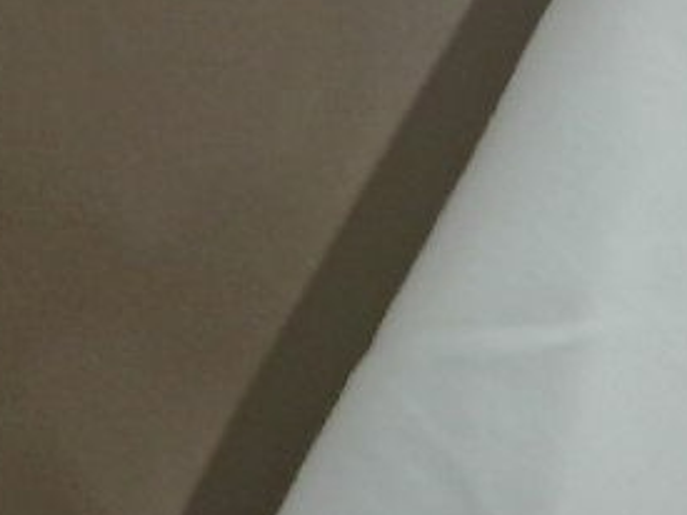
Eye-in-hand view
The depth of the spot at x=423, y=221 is 17.3 cm.
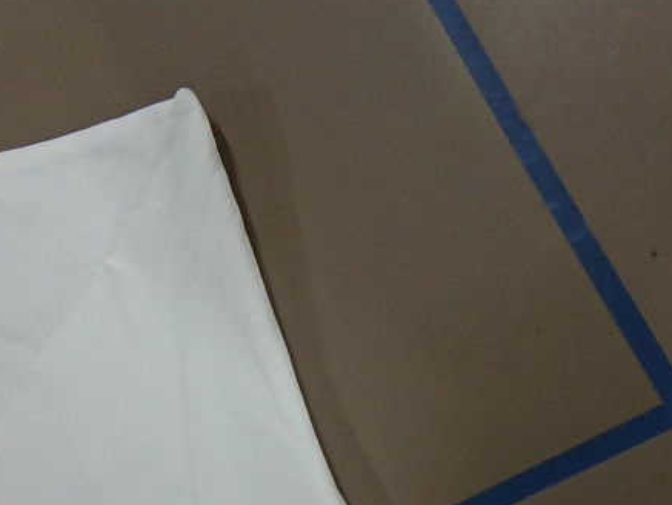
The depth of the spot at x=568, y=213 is 28.3 cm.
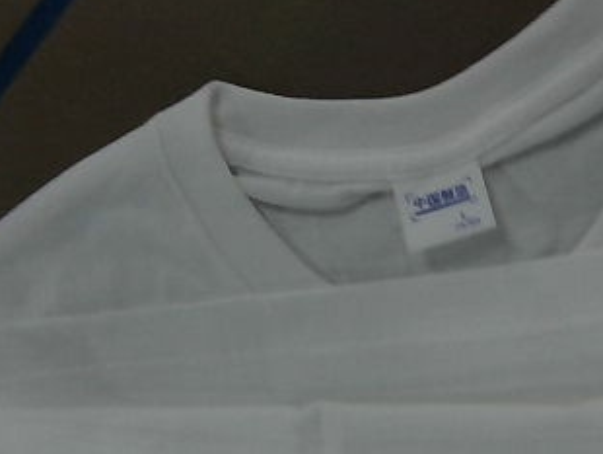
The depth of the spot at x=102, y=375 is 33.8 cm.
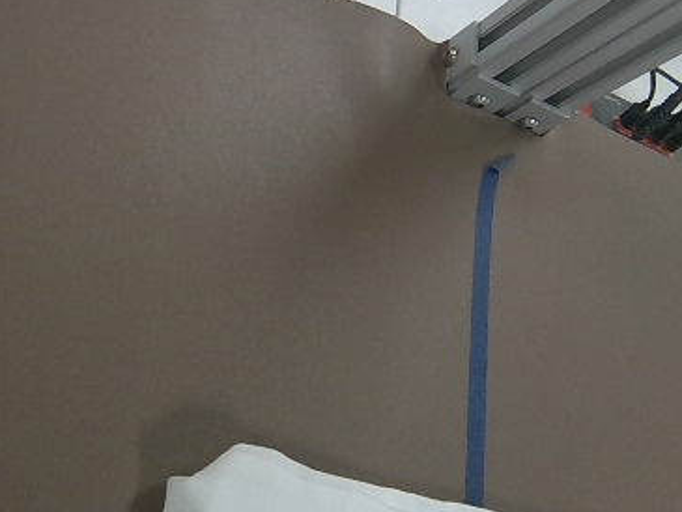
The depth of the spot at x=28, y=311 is 29.5 cm.
